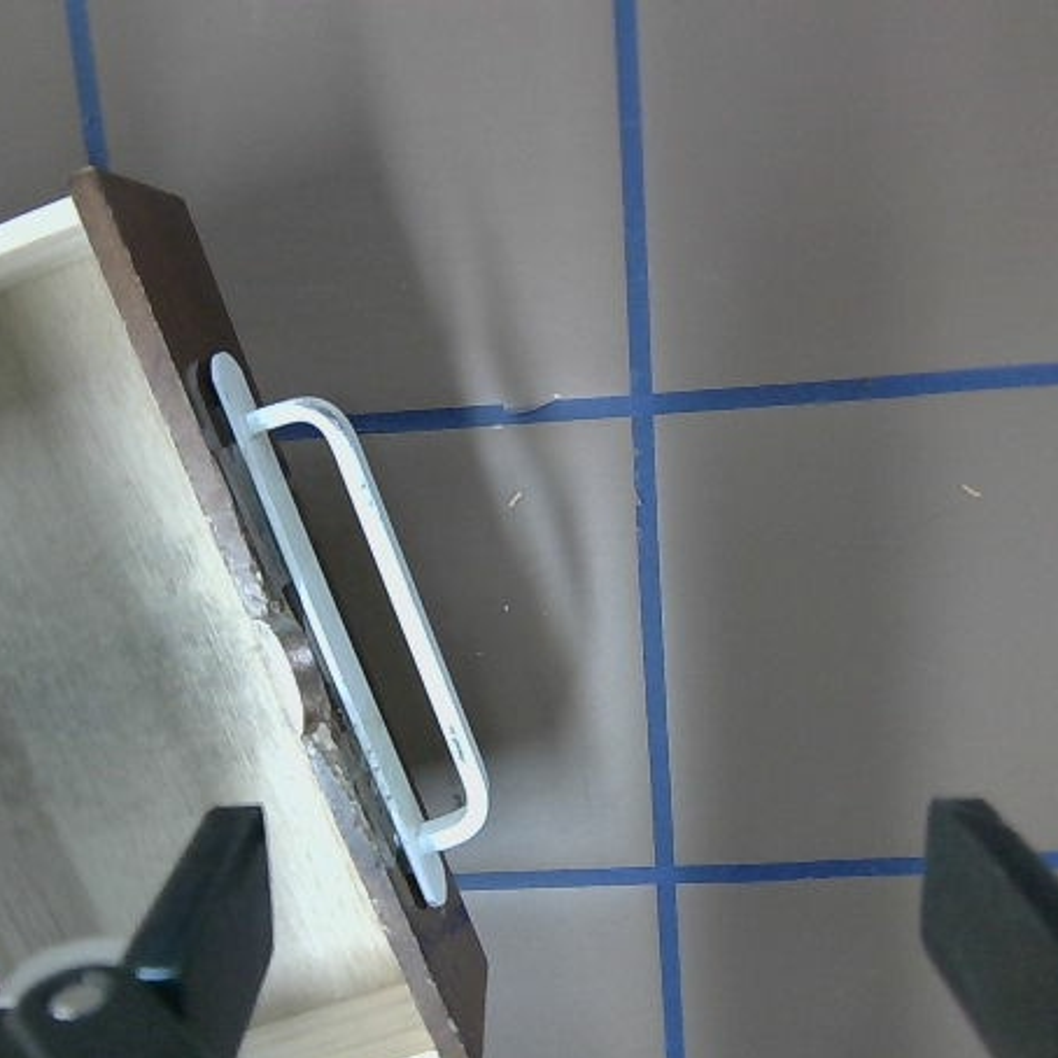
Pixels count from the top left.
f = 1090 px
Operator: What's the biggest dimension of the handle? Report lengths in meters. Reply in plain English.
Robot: At its longest, the handle measures roughly 0.163 m.
